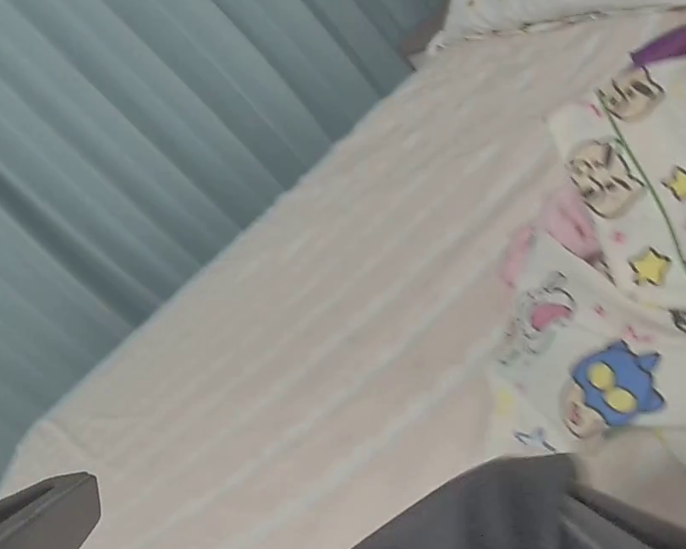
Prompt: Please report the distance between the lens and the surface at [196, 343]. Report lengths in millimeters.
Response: 739

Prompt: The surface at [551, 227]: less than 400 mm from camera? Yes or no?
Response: Yes.

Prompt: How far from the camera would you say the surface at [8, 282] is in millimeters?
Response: 1220

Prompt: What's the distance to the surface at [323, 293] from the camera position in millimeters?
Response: 572

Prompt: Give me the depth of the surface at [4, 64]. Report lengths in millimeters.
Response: 996

